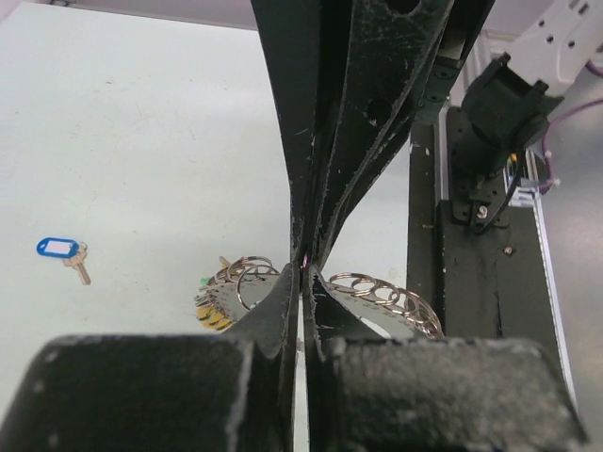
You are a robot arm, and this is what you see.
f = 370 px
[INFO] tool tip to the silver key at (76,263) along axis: 15 centimetres.
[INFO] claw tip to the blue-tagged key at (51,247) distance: 40 centimetres.
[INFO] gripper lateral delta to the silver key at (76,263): 26 centimetres to the left.
